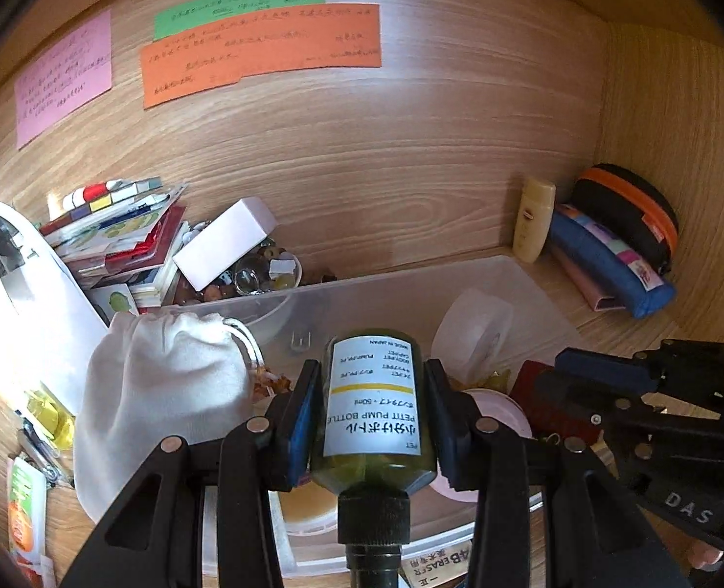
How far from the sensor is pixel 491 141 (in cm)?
26.9

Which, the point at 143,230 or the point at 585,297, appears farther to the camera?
the point at 585,297

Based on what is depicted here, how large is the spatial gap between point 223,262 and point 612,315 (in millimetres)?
377

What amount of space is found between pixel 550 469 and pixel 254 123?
0.921 ft

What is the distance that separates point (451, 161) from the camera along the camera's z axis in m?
0.28

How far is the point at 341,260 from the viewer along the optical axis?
0.31 m

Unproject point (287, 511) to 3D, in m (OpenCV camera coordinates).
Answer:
(-0.029, 0.081, 0.088)

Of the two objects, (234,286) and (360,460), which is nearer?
(360,460)

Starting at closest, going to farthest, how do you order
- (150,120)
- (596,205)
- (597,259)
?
1. (150,120)
2. (597,259)
3. (596,205)

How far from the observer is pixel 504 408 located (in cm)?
12.6

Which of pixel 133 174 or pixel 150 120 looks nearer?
pixel 150 120

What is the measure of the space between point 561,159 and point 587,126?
0.07m

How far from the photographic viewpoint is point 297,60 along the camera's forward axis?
0.606 feet

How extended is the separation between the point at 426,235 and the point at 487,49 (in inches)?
8.64

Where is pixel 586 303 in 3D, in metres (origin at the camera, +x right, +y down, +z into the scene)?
(0.244, 0.011, 0.260)

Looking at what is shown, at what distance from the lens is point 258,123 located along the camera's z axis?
8.32 inches

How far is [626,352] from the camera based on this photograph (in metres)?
0.20

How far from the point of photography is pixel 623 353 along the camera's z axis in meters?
0.20

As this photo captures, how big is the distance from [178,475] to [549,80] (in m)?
0.42

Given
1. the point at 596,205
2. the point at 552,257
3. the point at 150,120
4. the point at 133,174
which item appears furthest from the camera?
the point at 552,257

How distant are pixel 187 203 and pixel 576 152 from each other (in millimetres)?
461

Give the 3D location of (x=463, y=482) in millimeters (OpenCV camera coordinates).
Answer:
(26, 50, 65)

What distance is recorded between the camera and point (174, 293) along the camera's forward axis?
192 mm
